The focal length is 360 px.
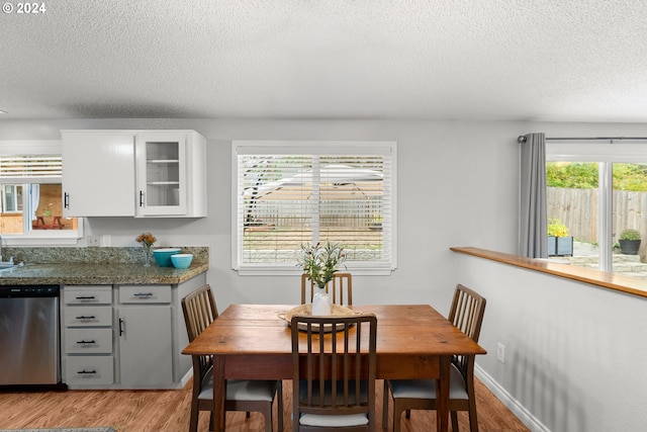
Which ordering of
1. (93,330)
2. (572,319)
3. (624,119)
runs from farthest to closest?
(624,119) → (93,330) → (572,319)

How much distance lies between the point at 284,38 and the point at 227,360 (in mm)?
1747

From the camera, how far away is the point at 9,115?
359cm

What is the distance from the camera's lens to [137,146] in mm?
3299

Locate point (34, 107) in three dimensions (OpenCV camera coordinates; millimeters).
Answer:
(-2657, -996, 3324)

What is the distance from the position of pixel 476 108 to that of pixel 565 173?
1.35 meters

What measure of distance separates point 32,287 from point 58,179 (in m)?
1.28

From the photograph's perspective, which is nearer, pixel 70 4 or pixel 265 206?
pixel 70 4

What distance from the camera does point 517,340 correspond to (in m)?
2.62

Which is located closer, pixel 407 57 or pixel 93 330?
pixel 407 57

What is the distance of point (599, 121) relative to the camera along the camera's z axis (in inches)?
148

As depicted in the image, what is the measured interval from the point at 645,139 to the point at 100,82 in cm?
516

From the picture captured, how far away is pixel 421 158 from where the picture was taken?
12.4 ft

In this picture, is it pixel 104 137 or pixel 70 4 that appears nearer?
pixel 70 4

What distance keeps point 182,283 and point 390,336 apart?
1945 millimetres

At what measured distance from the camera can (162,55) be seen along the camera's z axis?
2.22 metres

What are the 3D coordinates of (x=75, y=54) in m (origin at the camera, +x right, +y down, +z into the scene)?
(-1.52, -0.99, 2.21)

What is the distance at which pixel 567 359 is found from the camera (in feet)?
6.82

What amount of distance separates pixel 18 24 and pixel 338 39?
167 centimetres

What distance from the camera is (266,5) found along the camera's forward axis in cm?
169

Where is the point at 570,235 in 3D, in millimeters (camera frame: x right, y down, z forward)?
(2615, 203, 3820)

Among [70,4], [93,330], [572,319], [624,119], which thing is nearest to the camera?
[70,4]

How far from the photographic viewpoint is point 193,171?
338 centimetres
